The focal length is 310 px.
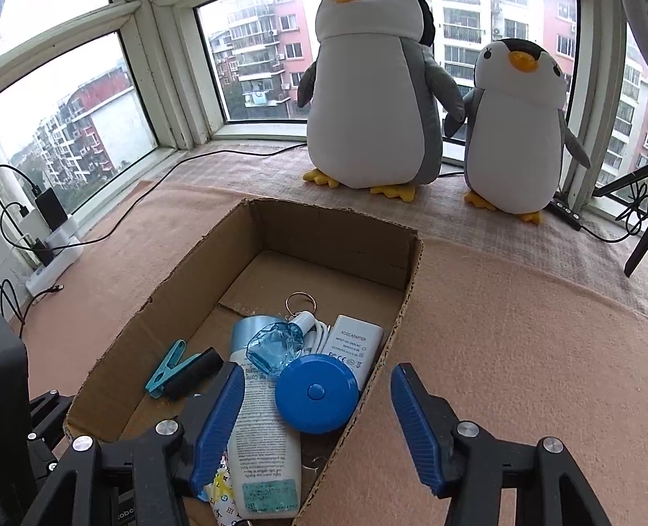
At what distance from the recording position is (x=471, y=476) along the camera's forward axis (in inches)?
2.08

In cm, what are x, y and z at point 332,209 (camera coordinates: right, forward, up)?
(0.7, 24.6, 4.4)

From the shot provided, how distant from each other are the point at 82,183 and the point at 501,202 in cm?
70.0

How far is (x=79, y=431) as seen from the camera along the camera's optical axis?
0.466ft

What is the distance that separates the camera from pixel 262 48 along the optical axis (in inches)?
17.87

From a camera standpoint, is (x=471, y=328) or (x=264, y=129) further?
(x=264, y=129)

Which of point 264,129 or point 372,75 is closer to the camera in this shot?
point 372,75

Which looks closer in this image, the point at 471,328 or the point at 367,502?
the point at 367,502

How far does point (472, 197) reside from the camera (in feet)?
1.127

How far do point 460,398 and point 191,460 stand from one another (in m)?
0.190

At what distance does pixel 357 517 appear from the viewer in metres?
0.140

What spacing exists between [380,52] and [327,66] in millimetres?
67

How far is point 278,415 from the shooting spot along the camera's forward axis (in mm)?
169

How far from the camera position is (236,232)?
0.898ft

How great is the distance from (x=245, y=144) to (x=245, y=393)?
19.67 inches

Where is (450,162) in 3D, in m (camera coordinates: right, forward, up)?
(0.187, 0.408, 0.151)

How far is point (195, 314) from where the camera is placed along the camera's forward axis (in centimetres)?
24.9
